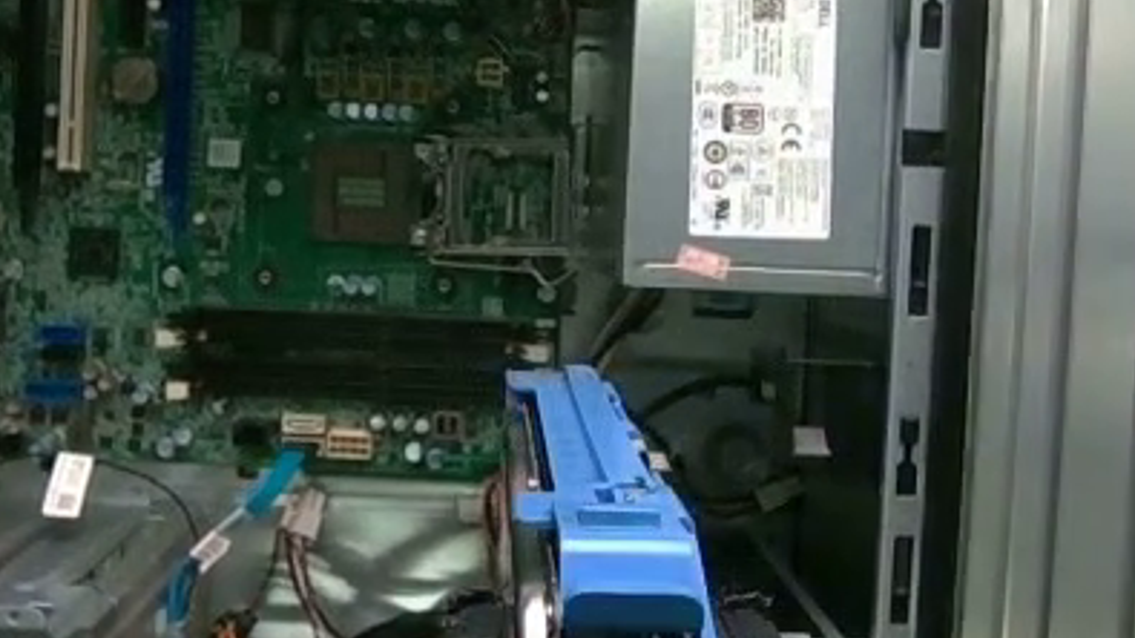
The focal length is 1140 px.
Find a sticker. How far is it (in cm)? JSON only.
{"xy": [760, 139], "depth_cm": 33.8}
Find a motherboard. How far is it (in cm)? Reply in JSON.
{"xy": [277, 225], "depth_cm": 47.3}
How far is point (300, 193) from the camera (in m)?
0.473
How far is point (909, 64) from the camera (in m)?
0.330
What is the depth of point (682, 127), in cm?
33.7
